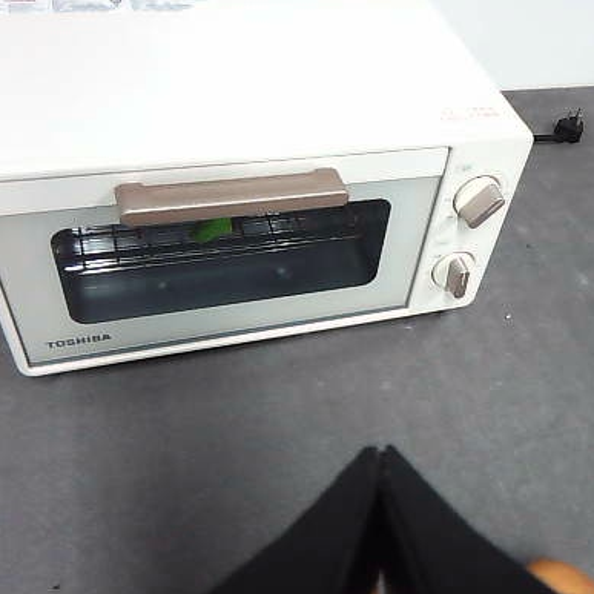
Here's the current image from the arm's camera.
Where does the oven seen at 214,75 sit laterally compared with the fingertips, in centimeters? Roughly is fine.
Left: 11 cm.
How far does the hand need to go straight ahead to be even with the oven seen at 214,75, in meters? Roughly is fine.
0.39 m.
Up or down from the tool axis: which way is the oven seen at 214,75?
Up.
